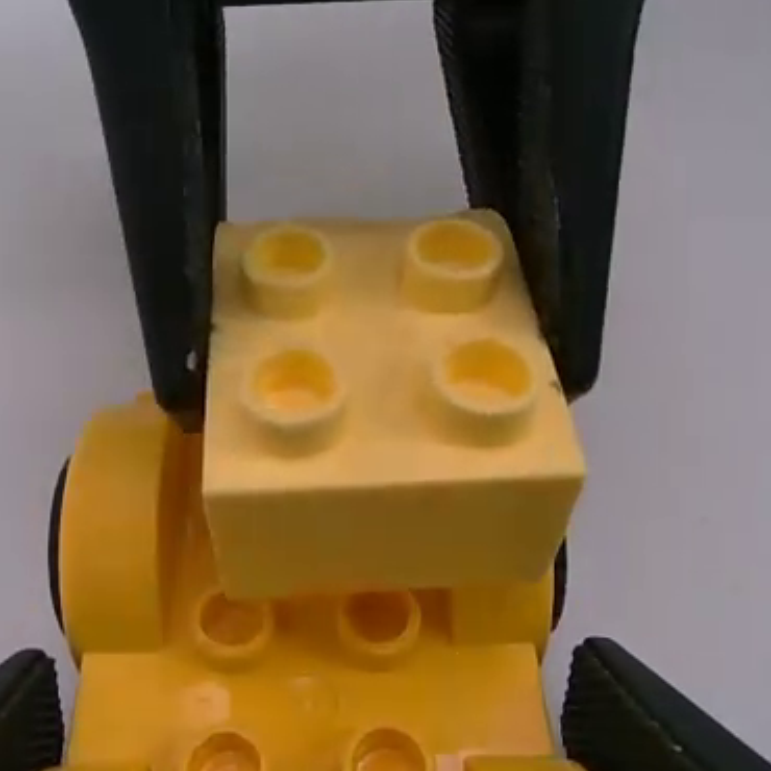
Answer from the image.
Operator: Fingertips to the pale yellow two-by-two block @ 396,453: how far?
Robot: 3.8 cm
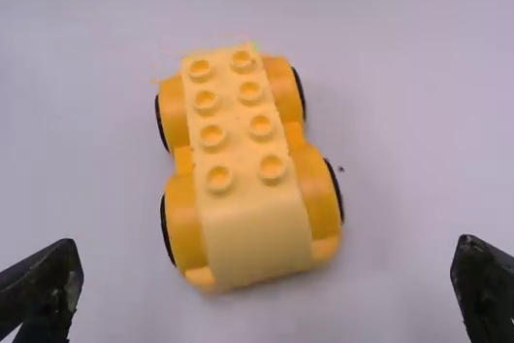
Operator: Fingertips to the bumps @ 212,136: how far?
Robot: 4.8 cm
